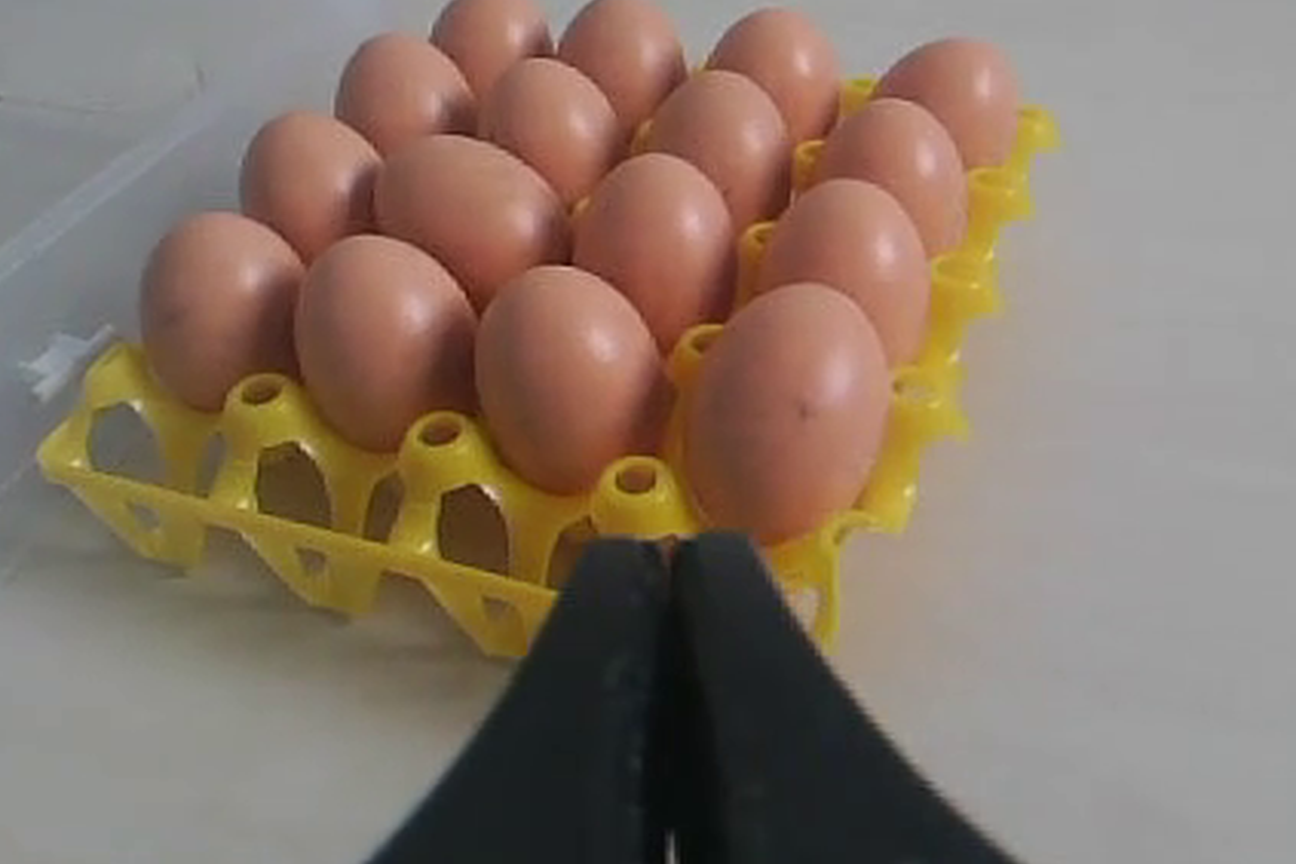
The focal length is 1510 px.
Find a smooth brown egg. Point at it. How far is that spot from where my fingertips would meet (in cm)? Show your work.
Where the fingertips would meet: at (664, 651), depth ≈ 12.0 cm
Smooth brown egg: at (399, 90), depth ≈ 43.8 cm
Ahead = object depth − fingertip depth = 43.8 − 12.0 = 31.8 cm
Right of the fingertips ≈ -7.3 cm
Down from the fingertips ≈ -7.3 cm
Straight-line distance = √(ahead² + right² + down²) = √(31.8² + (-7.3)² + (-7.3)²) = 33.4 cm
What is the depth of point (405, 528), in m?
0.332
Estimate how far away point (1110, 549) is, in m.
0.361
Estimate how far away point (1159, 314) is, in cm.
43.7
